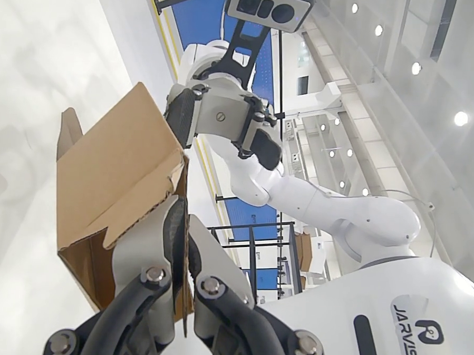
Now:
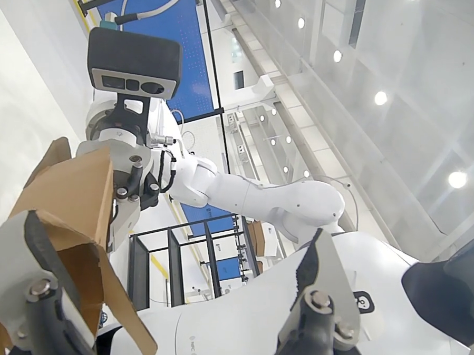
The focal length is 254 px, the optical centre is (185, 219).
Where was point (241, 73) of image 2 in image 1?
[306, 78]
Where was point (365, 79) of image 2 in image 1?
[445, 96]
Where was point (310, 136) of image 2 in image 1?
[375, 152]
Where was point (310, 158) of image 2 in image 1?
[372, 175]
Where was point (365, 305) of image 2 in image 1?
[434, 335]
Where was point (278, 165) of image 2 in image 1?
[334, 178]
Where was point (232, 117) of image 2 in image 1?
[290, 123]
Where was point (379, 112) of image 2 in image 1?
[457, 134]
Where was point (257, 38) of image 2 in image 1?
[327, 43]
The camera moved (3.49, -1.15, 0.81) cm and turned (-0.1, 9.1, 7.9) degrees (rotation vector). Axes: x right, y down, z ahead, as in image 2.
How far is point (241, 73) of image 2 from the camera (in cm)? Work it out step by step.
Same point in image 1: (306, 78)
Lens distortion: too large to triangulate
Estimated depth ≈ 580.2 cm
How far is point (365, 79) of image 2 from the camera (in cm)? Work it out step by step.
Same point in image 1: (445, 96)
Lens distortion: too large to triangulate
Estimated depth ≈ 382.8 cm
